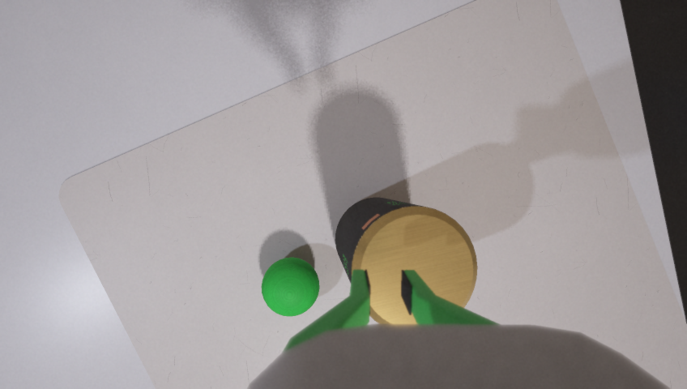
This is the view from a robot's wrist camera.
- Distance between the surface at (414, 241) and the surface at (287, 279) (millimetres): 112 millimetres
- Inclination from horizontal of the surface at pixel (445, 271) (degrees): 0 degrees
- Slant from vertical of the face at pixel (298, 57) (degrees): 90 degrees
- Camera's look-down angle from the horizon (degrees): 84 degrees
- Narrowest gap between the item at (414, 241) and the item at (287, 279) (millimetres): 21 millimetres
